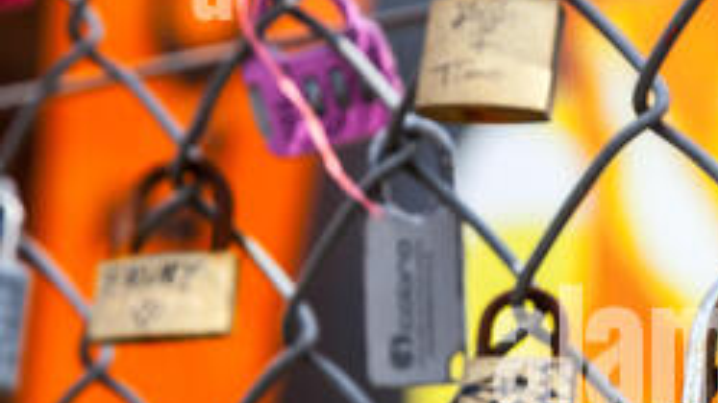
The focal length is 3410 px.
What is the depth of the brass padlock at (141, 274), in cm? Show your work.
Edge pixels: (162, 164), (162, 341)
Actual span ≈ 4.5 cm
Span in pixels = 341 - 164 = 177 px
Distance = focal length · actual span / span in pixels = 3410 · 4.5 / 177 = 86.7 cm
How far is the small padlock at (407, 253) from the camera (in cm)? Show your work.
Edge pixels: (414, 117), (414, 388)
Actual span ≈ 6.5 cm
Span in pixels = 388 - 117 = 271 px
Distance = focal length · actual span / span in pixels = 3410 · 6.5 / 271 = 81.8 cm
